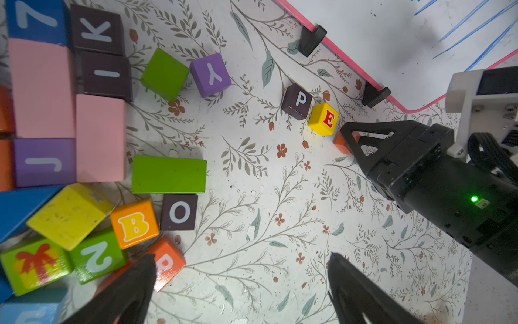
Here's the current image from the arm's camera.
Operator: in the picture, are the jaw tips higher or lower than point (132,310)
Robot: higher
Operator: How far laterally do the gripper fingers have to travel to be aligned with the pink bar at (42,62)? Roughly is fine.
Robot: 5 inches left
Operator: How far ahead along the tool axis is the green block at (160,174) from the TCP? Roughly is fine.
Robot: 3 inches
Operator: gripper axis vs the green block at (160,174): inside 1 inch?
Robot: no
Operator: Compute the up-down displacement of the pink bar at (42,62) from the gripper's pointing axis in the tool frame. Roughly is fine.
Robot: 3 inches up
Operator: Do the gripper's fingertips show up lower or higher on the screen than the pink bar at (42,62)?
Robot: lower
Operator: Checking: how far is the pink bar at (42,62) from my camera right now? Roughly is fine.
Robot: 5 inches
